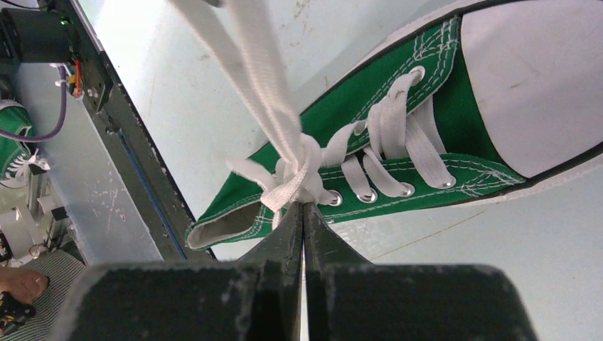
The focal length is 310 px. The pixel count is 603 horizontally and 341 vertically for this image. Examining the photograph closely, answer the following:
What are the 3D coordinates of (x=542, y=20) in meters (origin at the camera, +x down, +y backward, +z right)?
(-0.051, -0.103, 0.081)

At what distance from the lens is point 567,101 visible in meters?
0.10

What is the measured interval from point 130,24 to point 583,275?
0.43m

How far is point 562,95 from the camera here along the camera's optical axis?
10.4cm

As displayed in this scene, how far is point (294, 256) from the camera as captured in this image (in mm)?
84

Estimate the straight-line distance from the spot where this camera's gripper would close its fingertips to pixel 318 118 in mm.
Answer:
56

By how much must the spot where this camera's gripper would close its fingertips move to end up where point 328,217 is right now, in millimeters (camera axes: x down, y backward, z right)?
(7, -15, 14)

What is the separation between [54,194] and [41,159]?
0.09 m

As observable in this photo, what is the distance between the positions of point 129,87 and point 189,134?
4.90 inches

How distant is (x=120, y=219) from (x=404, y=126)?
52.1 cm

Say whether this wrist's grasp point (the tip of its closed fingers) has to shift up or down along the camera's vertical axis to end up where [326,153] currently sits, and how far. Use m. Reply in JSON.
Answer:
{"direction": "up", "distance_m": 0.026}

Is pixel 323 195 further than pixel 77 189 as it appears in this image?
No

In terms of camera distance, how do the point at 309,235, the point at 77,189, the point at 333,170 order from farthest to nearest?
the point at 77,189 > the point at 333,170 > the point at 309,235

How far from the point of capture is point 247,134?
0.877 ft

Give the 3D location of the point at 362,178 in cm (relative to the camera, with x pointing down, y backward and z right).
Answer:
(0.4, -14.3, 2.7)

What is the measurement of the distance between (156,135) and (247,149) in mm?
158

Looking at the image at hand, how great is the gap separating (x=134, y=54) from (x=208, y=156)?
0.15m

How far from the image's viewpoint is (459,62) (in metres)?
0.12

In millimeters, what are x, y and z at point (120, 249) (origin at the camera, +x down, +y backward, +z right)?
(141, -547, -331)

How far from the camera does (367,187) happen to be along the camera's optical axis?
14.3cm

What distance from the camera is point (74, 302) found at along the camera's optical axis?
1.27 inches

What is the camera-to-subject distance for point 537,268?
0.525 ft

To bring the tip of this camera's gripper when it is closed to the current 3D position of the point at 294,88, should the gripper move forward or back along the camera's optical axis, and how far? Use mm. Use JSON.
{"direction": "forward", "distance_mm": 73}

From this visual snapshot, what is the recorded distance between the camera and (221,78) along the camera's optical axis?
26.7 centimetres

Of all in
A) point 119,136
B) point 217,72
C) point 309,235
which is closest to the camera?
point 309,235

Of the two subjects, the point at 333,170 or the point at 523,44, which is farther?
the point at 333,170

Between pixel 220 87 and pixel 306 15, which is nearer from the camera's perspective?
pixel 306 15
